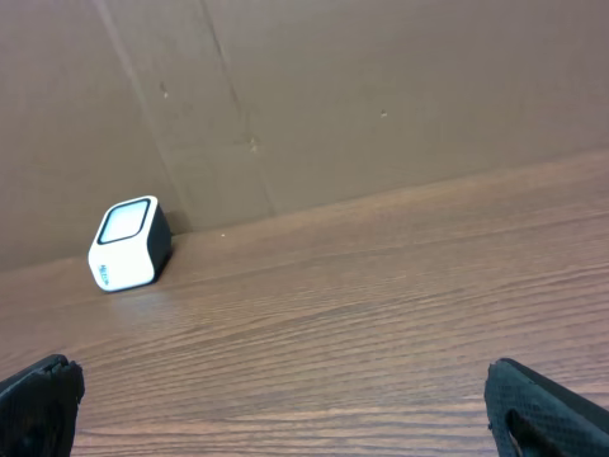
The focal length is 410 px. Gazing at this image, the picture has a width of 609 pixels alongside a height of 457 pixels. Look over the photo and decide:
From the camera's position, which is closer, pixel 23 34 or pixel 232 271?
pixel 232 271

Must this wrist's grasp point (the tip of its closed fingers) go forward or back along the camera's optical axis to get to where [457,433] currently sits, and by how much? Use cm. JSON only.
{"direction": "forward", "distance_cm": 17.0}

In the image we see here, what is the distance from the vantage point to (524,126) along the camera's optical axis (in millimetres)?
553

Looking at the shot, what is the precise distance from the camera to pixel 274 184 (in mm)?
634

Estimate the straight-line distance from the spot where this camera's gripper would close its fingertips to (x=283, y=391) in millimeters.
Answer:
256

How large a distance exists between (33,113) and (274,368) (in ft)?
1.86

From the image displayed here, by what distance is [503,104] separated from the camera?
543 mm

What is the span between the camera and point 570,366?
0.940ft

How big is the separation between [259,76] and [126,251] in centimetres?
29.7

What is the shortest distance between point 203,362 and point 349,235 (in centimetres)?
24.2

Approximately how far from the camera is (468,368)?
1.004ft

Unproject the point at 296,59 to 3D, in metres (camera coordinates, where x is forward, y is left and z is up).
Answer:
(0.544, 0.011, 0.225)

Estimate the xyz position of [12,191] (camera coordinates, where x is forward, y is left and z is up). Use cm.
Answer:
(70.3, 51.6, 6.6)

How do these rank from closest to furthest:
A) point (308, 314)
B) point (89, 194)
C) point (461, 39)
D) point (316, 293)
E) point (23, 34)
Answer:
point (308, 314), point (316, 293), point (461, 39), point (23, 34), point (89, 194)

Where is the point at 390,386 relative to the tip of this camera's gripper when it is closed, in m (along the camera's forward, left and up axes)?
(0.215, -0.067, -0.084)

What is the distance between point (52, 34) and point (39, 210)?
307 mm

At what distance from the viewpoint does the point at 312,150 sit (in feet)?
1.98

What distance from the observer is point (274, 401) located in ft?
1.06

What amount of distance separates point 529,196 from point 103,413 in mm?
513

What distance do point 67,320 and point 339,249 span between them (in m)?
0.37

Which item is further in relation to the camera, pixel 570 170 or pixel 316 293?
pixel 570 170

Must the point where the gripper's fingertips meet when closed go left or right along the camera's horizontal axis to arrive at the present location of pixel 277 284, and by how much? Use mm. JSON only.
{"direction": "left", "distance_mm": 28}

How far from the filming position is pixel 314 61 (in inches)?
21.37

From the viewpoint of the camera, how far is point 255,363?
369 millimetres

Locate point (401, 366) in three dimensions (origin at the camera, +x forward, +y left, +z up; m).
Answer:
(0.324, -0.076, -0.108)

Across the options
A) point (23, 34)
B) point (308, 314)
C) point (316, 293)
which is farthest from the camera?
point (23, 34)

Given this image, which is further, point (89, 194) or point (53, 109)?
point (89, 194)
